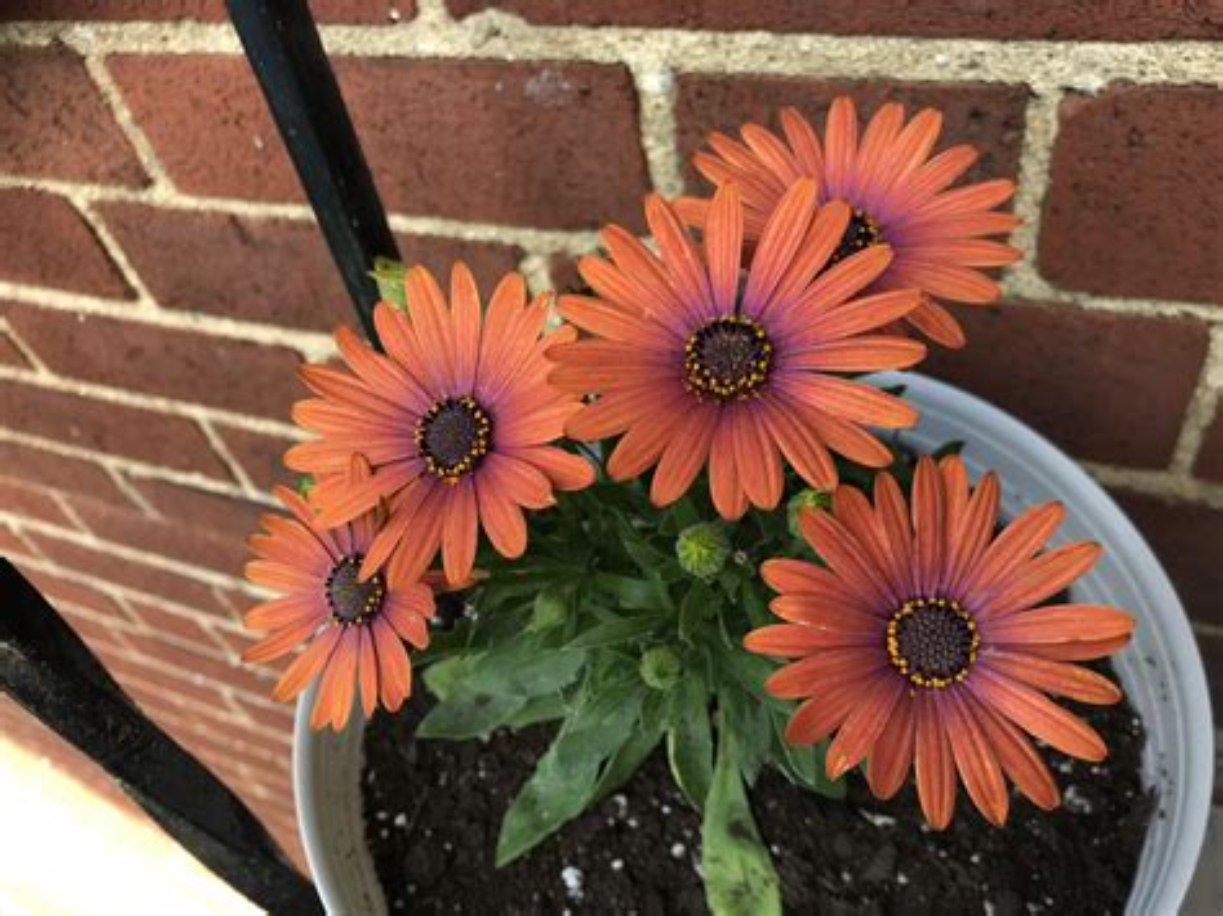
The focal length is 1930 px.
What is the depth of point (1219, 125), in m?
0.598
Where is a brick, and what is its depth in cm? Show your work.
Pixel: (416, 132)
Opposite edges: (132, 107), (643, 158)
Apparent size = √((643 − 132)² + (158 − 107)²) = 514 px
Actual size ≈ 18.5 cm
Depth = focal length × actual size / apparent size = 1930 × 18.5 / 514 = 69.5 cm
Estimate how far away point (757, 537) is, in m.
0.607
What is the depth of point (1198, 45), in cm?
58.3
